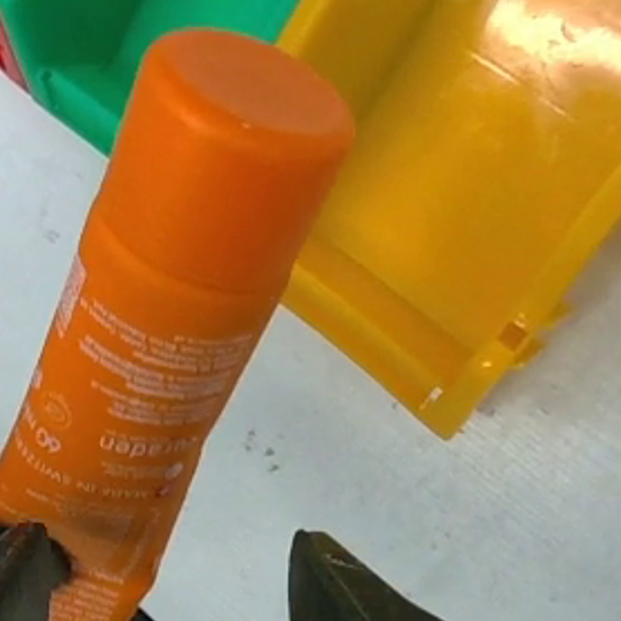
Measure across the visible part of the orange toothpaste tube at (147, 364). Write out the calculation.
Physical span ≈ 2.9 cm
Edges: (52, 322), (227, 401)
Span in the image = √((227 − 52)² + (401 − 322)²) = 192 px
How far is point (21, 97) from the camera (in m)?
0.447
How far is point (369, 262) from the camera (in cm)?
35.8
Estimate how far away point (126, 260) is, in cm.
11.4
